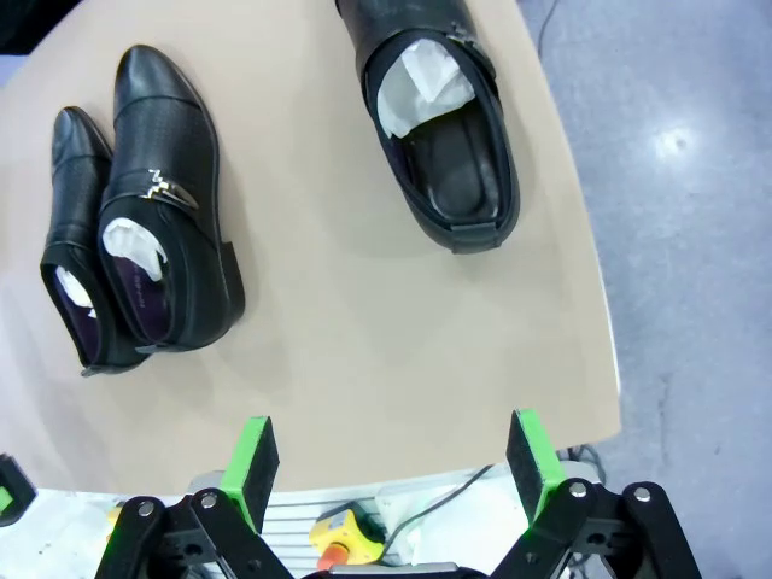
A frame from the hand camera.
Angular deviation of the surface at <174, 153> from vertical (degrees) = 27
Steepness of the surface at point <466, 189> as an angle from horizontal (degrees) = 20
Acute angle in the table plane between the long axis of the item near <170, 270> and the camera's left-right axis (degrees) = 80
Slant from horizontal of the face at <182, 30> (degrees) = 0
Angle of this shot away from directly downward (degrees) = 18
